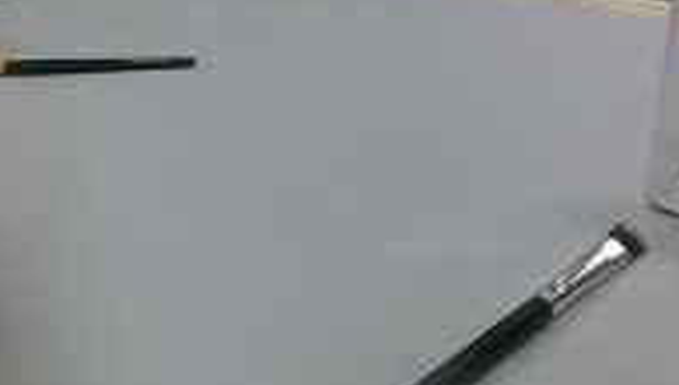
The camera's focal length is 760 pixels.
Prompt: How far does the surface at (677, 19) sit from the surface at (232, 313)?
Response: 160 mm

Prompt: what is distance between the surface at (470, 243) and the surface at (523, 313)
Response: 42 mm

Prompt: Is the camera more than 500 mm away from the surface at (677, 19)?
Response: no

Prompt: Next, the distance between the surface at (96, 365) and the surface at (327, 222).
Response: 94 mm

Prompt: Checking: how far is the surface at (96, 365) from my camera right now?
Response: 208 mm

